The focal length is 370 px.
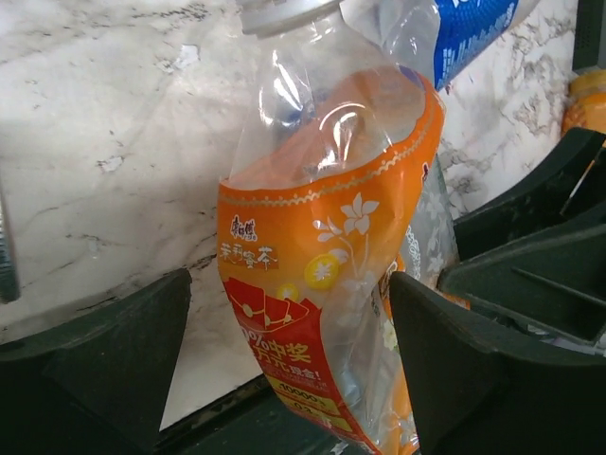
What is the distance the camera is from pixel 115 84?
0.136 m

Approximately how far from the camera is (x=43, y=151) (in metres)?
0.124

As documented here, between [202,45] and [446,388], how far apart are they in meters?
0.155

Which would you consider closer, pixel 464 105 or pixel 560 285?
pixel 560 285

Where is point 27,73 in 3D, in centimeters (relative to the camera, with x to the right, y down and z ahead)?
(-9.1, -5.2, 11.9)

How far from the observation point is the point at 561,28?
414 millimetres

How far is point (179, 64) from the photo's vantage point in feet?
0.492

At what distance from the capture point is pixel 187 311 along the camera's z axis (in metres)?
0.147

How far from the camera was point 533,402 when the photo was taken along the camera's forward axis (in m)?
0.057

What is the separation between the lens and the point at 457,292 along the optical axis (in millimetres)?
189

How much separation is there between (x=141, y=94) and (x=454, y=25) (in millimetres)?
164

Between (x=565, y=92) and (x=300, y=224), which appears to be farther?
(x=565, y=92)

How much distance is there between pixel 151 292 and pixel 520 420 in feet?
0.333

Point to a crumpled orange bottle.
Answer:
[322,284]

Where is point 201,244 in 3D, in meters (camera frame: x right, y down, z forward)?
(-0.046, 0.005, 0.164)

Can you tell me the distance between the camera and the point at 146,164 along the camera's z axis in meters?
0.146

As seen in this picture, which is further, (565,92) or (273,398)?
(565,92)

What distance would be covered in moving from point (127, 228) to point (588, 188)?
242mm
